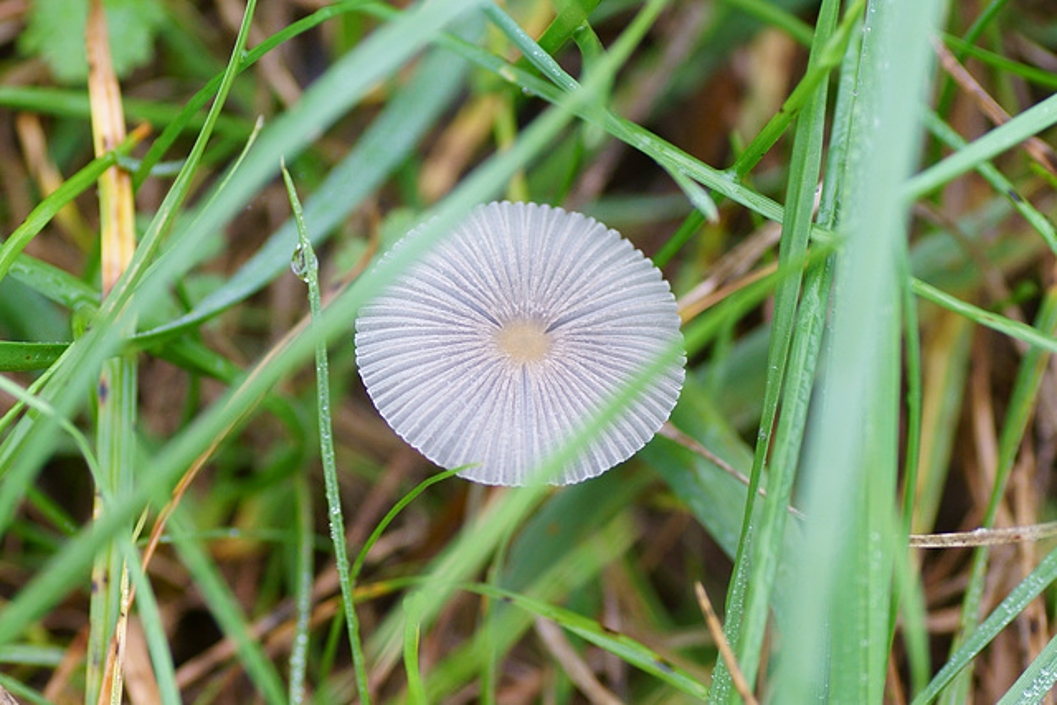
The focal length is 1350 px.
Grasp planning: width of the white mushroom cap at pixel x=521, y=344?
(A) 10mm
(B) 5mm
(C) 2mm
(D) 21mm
D
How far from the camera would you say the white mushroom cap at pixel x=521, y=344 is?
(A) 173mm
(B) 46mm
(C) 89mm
C
